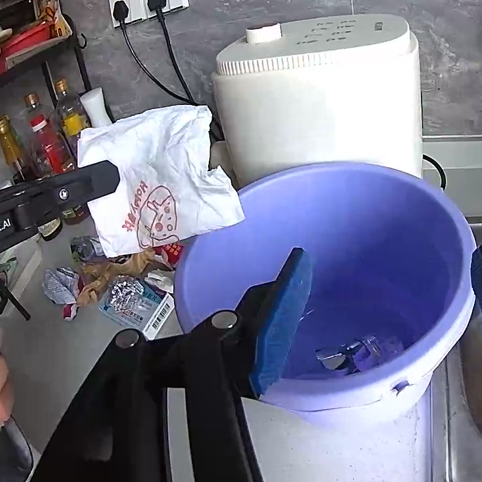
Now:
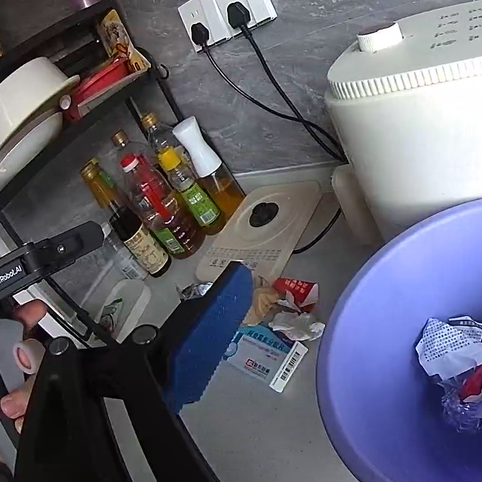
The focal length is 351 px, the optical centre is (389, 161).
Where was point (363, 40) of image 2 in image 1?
[250, 33]
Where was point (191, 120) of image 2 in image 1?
[98, 91]
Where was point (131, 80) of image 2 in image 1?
[53, 43]
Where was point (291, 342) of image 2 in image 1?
[163, 293]
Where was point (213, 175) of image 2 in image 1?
hidden
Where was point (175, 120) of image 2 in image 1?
[83, 90]
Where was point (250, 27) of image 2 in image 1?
[164, 12]
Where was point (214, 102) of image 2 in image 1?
[119, 77]
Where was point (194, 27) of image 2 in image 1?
[117, 4]
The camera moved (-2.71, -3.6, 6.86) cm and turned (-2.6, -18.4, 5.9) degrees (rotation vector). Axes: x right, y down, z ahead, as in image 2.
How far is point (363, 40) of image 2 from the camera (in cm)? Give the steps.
Match in image 1: (250, 33)
Lens distortion: too large to triangulate
Estimated depth ≈ 27.9 cm
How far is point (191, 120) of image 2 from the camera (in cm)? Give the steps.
Match in image 1: (98, 91)
Lens distortion: too large to triangulate
Estimated depth ≈ 53.8 cm
